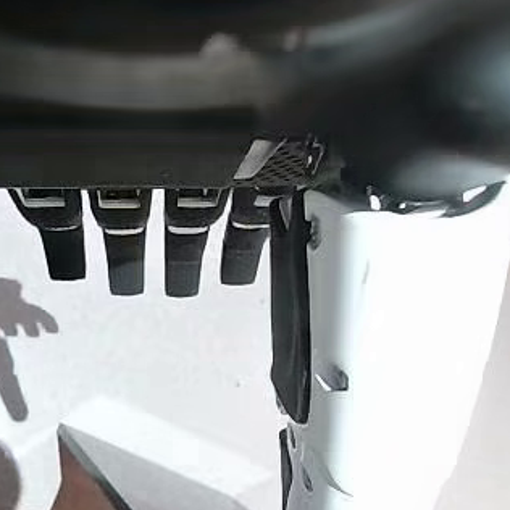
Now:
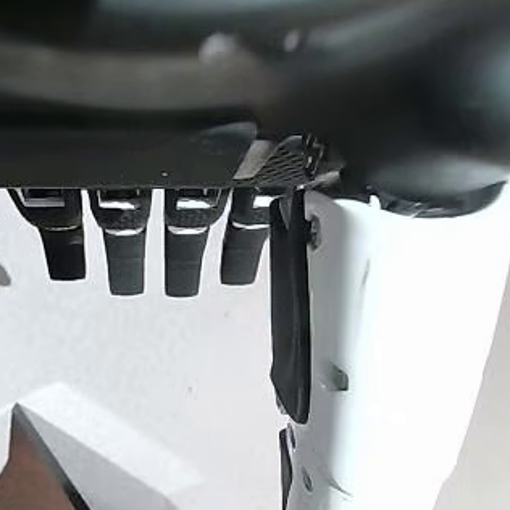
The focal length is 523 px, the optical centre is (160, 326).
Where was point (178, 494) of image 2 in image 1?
[245, 494]
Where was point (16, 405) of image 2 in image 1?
[61, 425]
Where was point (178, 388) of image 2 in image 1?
[224, 384]
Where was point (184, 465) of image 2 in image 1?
[246, 463]
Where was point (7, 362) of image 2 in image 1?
[44, 385]
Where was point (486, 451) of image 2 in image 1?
out of view
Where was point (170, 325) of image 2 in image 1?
[203, 322]
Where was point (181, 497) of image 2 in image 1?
[249, 497]
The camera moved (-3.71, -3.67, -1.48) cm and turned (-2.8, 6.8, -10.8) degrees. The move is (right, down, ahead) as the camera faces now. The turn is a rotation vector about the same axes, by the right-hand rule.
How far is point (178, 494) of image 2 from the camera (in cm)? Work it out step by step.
Match in image 1: (245, 494)
Lens distortion: small
With the camera's turn undone = (245, 494) rotated by (2.8, -6.8, 10.8) degrees = (152, 472)
Parallax in x = 152 - 178 = -26 px
Pixels from centre = 152 - 160 = -8 px
Depth = (focal length * move right - pixels from centre * move ahead) / parallax = (523 * (-3.71) - (-8) * (-1.48)) / (-26) = (-1940.33 - 11.84) / (-26) = -1952.17 / (-26) = 75.1 cm
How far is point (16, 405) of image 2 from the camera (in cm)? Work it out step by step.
Match in image 1: (61, 425)
Lens distortion: small
With the camera's turn undone = (61, 425) rotated by (2.8, -6.8, 10.8) degrees = (-19, 375)
Parallax in x = -19 - 16 = -35 px
Pixels from centre = -19 - 160 = -179 px
Depth = (focal length * move right - pixels from centre * move ahead) / parallax = (523 * (-3.71) - (-179) * (-1.48)) / (-35) = (-1940.33 - 264.92) / (-35) = -2205.25 / (-35) = 63.0 cm
